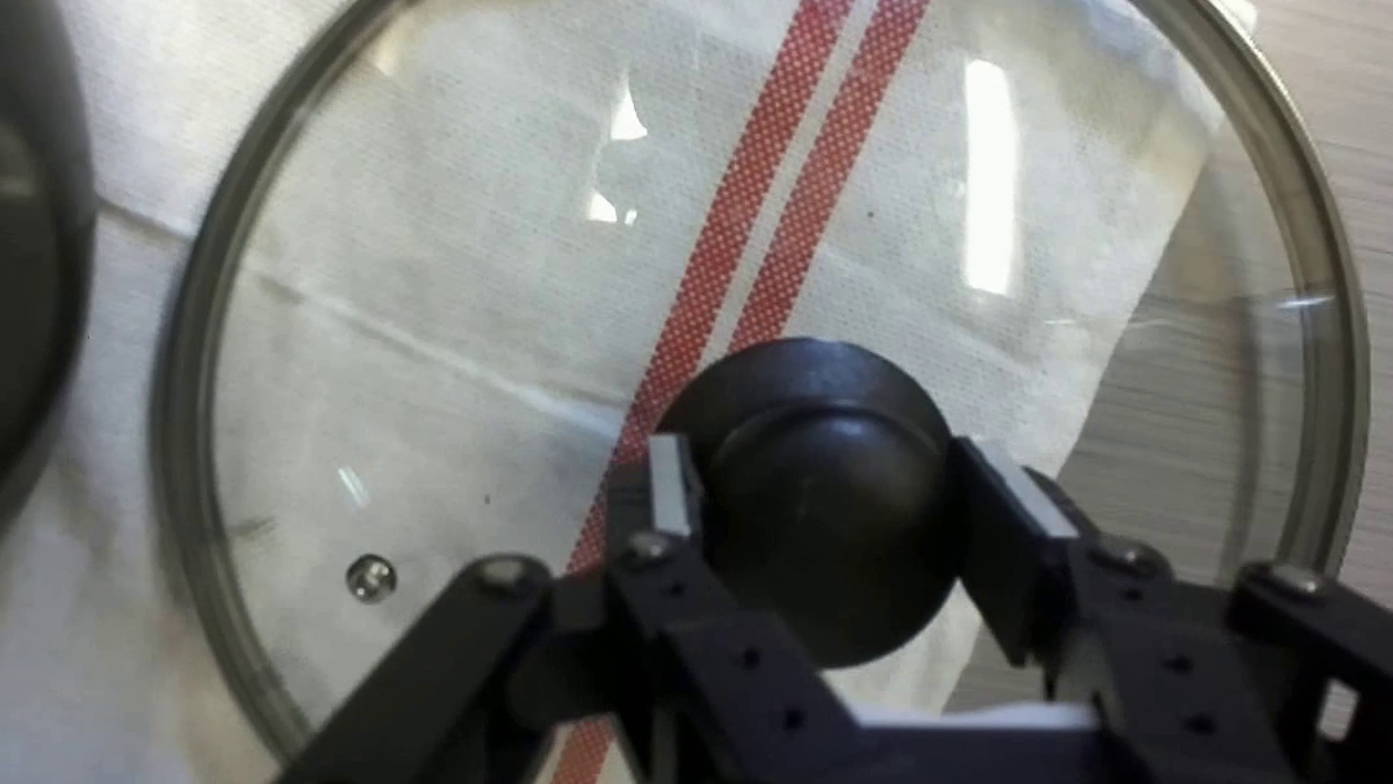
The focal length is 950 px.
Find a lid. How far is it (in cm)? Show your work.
Pixel: (638, 146)
Endpoints: (162, 377), (1320, 170)
Apparent size = √((1320 - 162)² + (377 - 170)²) = 1176 px
Physical size ≈ 24.0 cm
Distance = focal length × physical size / apparent size = 950 × 24.0 / 1176 = 19.4 cm
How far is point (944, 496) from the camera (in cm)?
15.7
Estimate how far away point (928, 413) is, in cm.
16.6
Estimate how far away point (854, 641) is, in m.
0.157
